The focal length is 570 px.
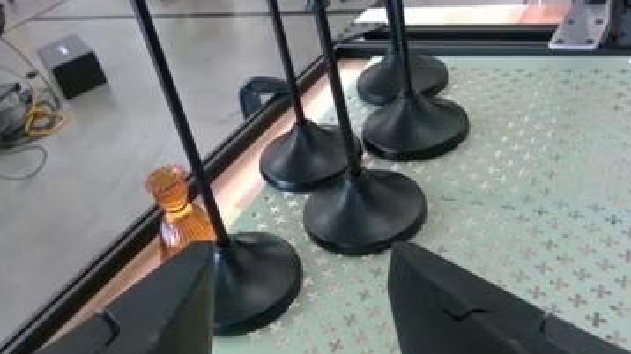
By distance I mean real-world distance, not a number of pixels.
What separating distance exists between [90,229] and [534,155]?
84.28 inches

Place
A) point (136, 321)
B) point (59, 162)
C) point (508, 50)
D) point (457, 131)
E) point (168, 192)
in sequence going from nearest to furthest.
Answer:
point (136, 321) → point (457, 131) → point (168, 192) → point (508, 50) → point (59, 162)

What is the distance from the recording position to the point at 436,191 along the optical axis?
329mm

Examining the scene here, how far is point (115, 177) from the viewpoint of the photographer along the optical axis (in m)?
2.493

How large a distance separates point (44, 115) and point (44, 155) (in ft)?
1.604

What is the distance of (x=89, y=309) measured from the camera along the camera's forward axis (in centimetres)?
51.3

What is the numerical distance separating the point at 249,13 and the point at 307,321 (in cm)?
373.9

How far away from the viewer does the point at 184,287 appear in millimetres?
82

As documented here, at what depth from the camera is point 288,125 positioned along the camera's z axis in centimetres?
70.4

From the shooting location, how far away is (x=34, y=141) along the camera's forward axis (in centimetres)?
293.5

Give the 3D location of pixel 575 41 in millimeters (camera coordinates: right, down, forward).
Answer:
(298, -158, 692)

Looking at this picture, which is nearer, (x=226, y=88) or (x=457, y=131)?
(x=457, y=131)

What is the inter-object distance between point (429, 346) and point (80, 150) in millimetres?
2934

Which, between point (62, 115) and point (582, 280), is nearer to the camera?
point (582, 280)

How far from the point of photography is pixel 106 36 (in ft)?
13.056

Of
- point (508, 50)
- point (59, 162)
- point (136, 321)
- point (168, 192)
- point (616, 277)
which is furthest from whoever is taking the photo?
point (59, 162)

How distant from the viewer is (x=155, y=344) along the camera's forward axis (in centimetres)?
6.5

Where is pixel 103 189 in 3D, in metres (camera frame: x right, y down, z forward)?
(-0.938, 0.054, 2.431)

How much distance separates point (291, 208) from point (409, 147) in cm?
8.2

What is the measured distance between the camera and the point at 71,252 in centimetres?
211.1

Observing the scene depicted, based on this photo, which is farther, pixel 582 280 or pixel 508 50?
pixel 508 50

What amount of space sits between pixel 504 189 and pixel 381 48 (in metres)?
0.513

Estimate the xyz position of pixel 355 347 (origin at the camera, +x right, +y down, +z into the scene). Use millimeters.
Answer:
(16, 74, 253)
